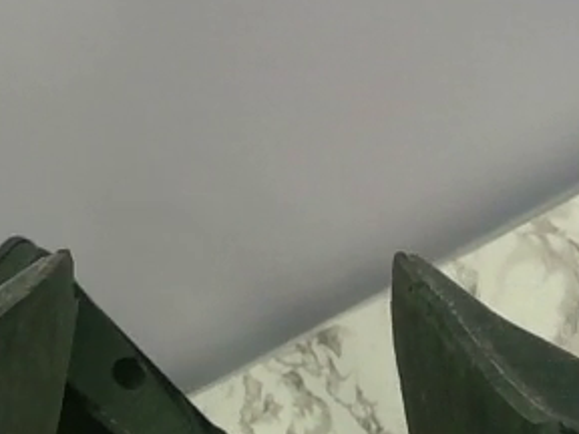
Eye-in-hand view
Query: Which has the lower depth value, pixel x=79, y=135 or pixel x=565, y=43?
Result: pixel x=79, y=135
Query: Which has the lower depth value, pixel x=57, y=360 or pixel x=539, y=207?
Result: pixel x=57, y=360
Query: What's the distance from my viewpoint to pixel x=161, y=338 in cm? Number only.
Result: 80.3
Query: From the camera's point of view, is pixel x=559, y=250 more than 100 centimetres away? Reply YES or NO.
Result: NO
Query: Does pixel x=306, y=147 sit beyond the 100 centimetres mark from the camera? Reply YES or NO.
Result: NO
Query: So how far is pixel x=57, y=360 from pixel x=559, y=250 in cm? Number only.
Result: 74.7
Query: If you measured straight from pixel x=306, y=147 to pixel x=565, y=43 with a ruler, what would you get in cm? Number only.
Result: 28.9
